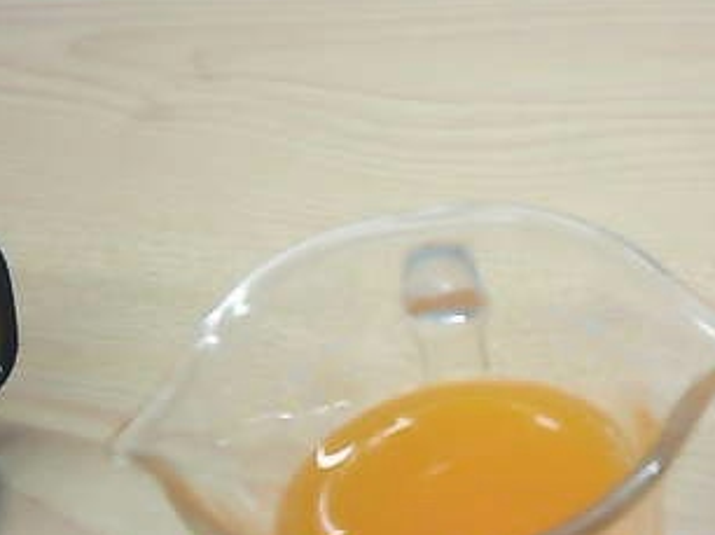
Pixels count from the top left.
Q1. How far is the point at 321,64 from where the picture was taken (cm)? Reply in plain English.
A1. Maybe 31.8 centimetres.

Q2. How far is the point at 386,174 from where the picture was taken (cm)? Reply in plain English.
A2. Maybe 26.5 centimetres.

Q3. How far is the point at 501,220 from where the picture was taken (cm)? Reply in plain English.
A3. Maybe 24.1 centimetres.

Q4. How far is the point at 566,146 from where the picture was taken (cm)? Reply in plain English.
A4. Maybe 25.9 centimetres.

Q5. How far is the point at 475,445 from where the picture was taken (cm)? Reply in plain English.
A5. Maybe 13.7 centimetres.

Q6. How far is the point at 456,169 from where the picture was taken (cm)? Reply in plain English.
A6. Maybe 26.1 centimetres.

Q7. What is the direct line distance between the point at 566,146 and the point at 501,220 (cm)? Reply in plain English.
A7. Just about 3.2 centimetres.

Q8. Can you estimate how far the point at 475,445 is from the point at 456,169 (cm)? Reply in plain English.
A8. It comes to 13.3 centimetres.

